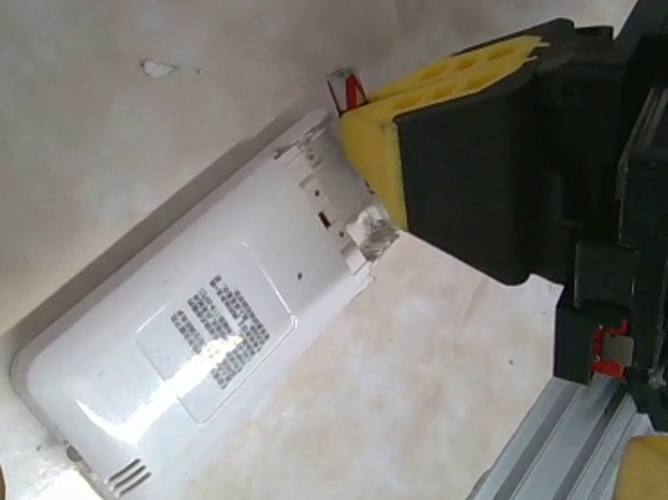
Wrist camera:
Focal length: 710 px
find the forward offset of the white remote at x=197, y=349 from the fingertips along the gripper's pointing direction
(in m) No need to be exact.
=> approx. 0.08 metres
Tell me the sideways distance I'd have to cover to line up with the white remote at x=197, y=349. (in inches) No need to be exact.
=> left: 1 inch
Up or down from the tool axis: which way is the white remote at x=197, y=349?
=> down
